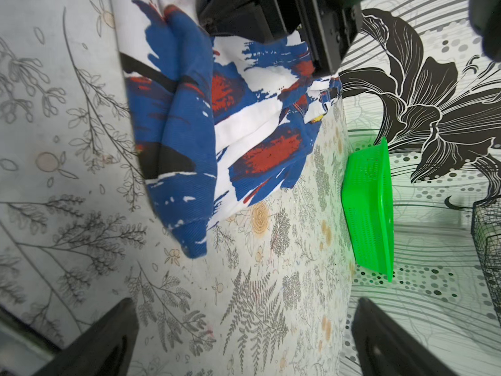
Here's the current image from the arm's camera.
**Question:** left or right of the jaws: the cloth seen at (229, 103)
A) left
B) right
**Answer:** A

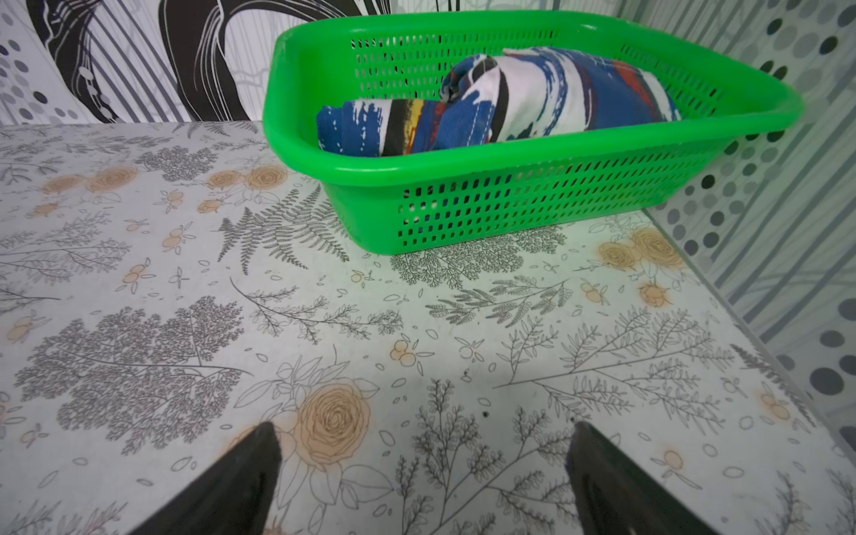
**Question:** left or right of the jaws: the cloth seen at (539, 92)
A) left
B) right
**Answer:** B

